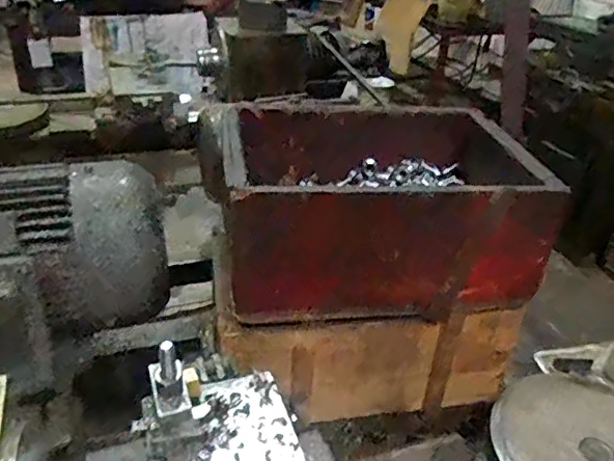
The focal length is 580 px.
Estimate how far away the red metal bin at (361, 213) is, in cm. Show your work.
Endpoints: (222, 213), (570, 199)
Physical size: about 41.6 cm
Apparent size = sqrt((570 - 222)^2 + (213 - 199)^2) = 348 px
Depth = focal length * physical size / apparent size = 580 * 41.6 / 348 = 69.3 cm
